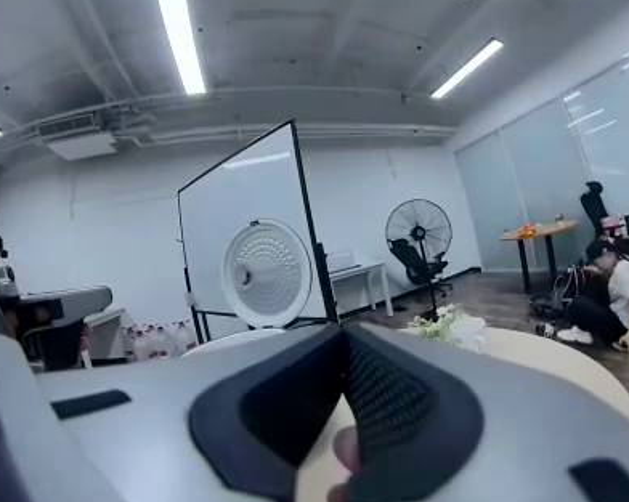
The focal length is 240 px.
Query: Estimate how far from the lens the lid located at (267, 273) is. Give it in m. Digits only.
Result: 0.60
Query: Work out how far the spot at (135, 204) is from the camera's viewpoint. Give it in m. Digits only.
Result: 2.97
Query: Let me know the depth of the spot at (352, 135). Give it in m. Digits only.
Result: 3.37
